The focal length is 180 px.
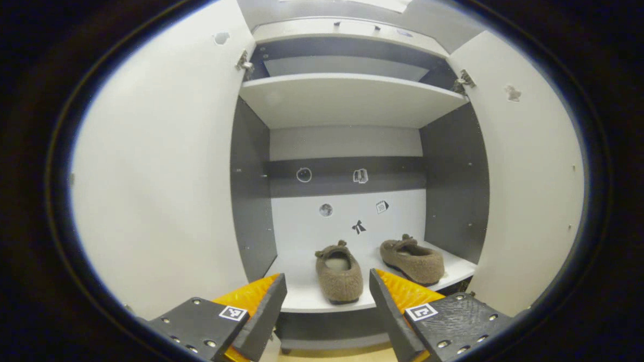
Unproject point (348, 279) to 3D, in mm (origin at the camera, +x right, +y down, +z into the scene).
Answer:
(44, 188, 248)

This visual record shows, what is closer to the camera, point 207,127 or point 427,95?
point 207,127

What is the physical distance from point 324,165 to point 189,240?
17.82 inches

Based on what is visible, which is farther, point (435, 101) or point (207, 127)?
point (435, 101)

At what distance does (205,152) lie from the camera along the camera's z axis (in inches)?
7.37

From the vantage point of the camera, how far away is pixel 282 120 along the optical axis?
1.569 feet

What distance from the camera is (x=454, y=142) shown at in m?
0.38

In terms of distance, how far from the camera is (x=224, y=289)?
171mm

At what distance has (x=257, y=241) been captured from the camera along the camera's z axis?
0.38 meters

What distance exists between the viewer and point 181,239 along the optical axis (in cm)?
12.7

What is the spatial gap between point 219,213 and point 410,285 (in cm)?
24.8

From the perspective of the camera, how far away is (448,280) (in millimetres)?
249

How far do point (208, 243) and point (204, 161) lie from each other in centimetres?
11.9

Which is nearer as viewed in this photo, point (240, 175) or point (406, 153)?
point (240, 175)

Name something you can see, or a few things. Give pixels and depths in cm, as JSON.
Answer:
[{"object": "cabinet", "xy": [351, 98], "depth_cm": 37.1}, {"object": "low shelf", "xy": [307, 299], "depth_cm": 28.2}]

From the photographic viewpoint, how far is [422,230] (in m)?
0.53

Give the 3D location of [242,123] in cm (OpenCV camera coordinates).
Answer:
(-16.9, -13.9, 32.4)

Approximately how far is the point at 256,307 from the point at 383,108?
51.2 cm
